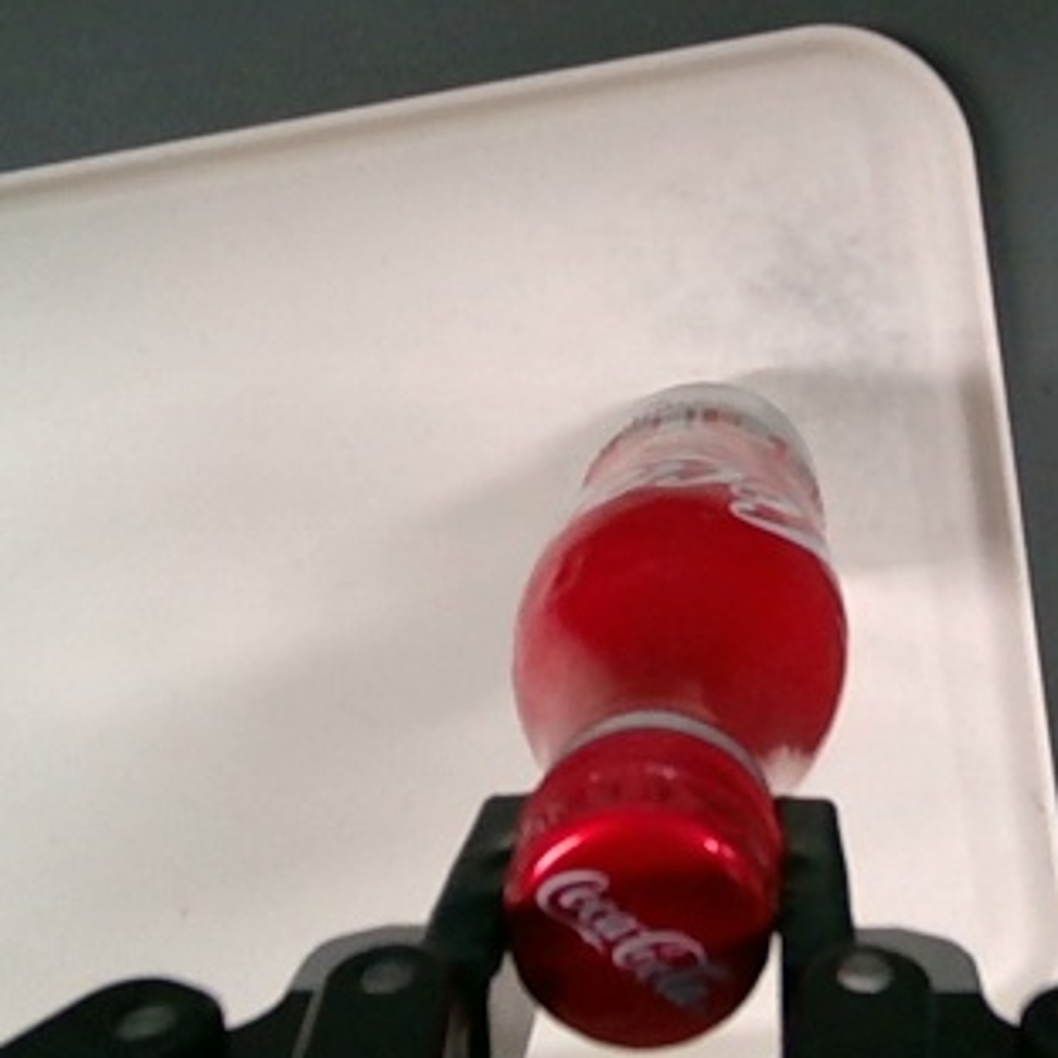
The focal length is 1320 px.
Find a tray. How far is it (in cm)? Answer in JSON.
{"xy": [90, 508], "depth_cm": 33.7}
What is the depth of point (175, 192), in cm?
32.0
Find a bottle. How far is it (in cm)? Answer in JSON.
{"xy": [682, 610], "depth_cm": 17.7}
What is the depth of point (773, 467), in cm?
23.7
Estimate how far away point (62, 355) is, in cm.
32.9
